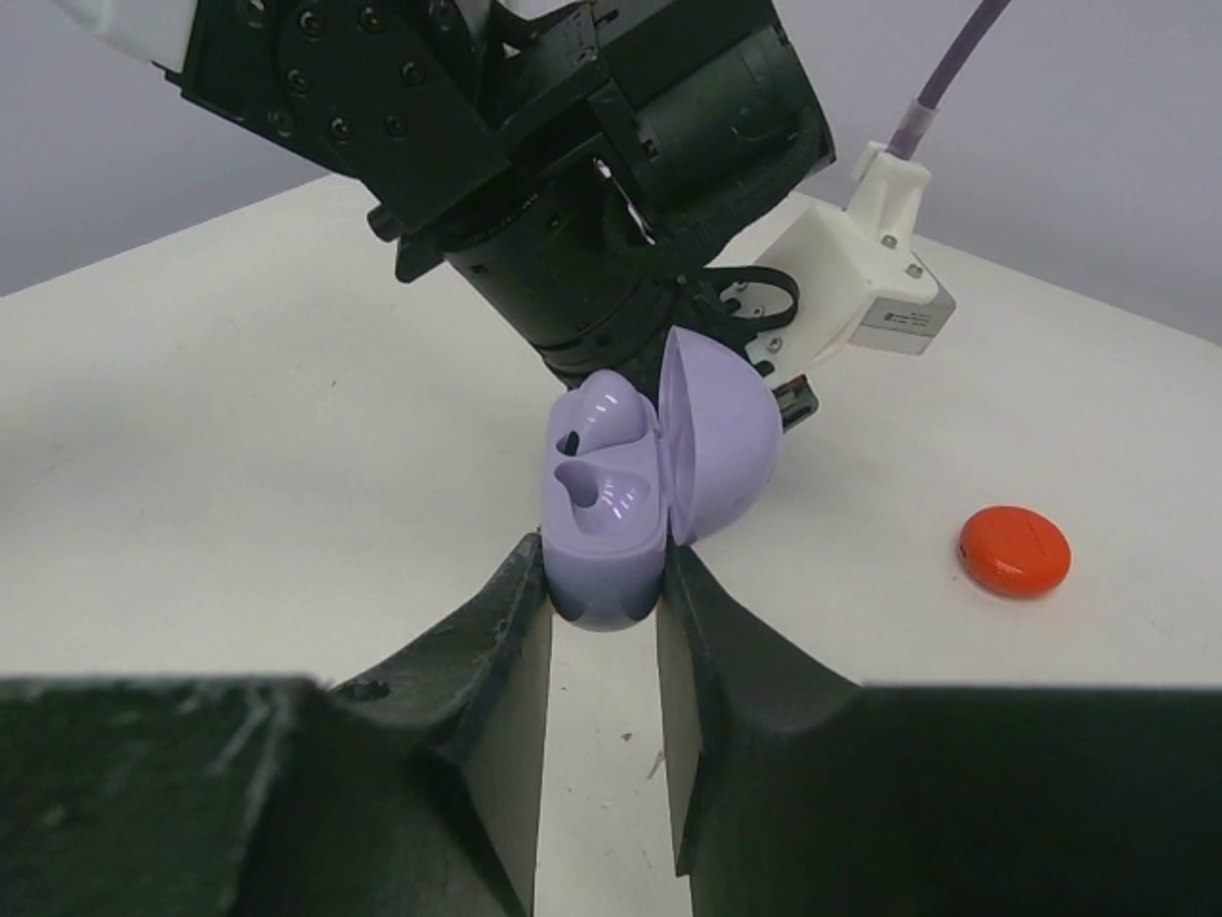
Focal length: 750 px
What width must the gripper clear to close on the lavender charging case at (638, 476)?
It's about 0.046 m across.
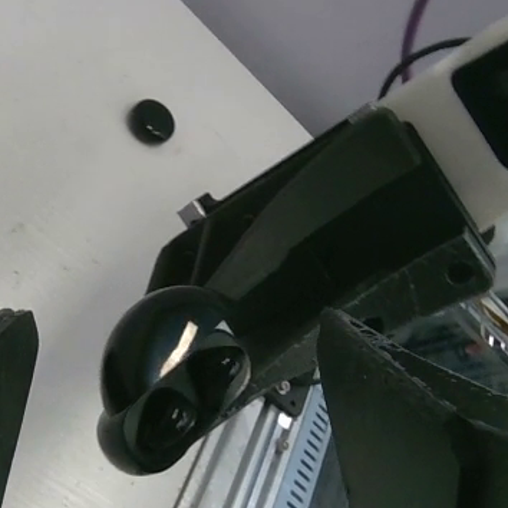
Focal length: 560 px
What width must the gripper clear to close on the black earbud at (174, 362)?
It's about 0.047 m across.
